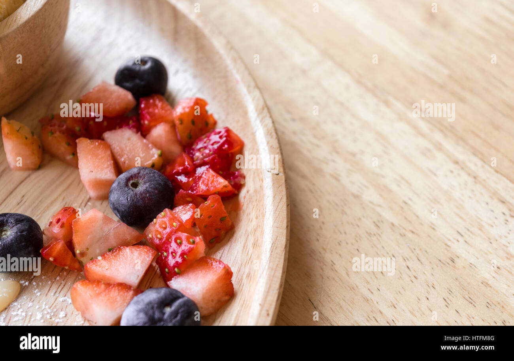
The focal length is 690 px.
camera range to the dark blue blueberry at (x=161, y=309) (cm) = 13.8
depth at the diced strawberry at (x=121, y=265) (cm) = 14.8
sensor-to-pixel (x=372, y=244) distance (cm) = 16.5
nearer of pixel (x=197, y=191) and pixel (x=59, y=76) = pixel (x=197, y=191)
distance from camera to pixel (x=73, y=115) (cm) = 17.7
pixel (x=73, y=115) to the diced strawberry at (x=121, y=265) straight line (cm) = 4.9
distance the dark blue blueberry at (x=161, y=309) to pixel (x=197, y=191) (cm) = 3.4
